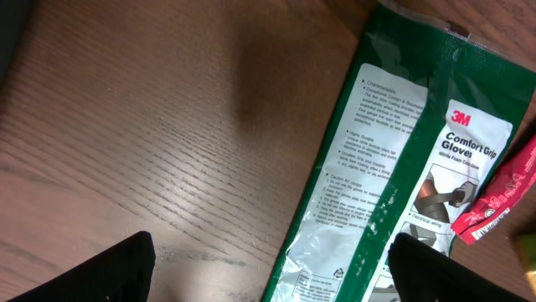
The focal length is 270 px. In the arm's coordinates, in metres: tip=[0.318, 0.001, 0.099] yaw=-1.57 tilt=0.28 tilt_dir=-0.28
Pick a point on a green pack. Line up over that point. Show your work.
Green pack: pixel (436, 93)
Spot straight below the gripper: (257, 169)
Gap right in the picture ≈ 0.124 m
Gap up in the picture ≈ 0.056 m
Picture right, in the arm's axes = (cos(yaw), sin(yaw)) = (cos(-1.57), sin(-1.57)) = (0.001, -1.000)
Picture up, in the arm's axes = (-sin(yaw), cos(yaw)) = (1.000, 0.001)
Move = gap right * picture right + gap up * picture up = 0.124 * (0.001, -1.000) + 0.056 * (1.000, 0.001) = (0.056, -0.124) m
New position = tip + move = (0.318, 0.001) + (0.056, -0.124) = (0.374, -0.123) m
Length of the move = sqrt(0.056^2 + (-0.124)^2) = 0.136 m
Already lined up (within 0.02 m)? 0.136 >= 0.02, so no
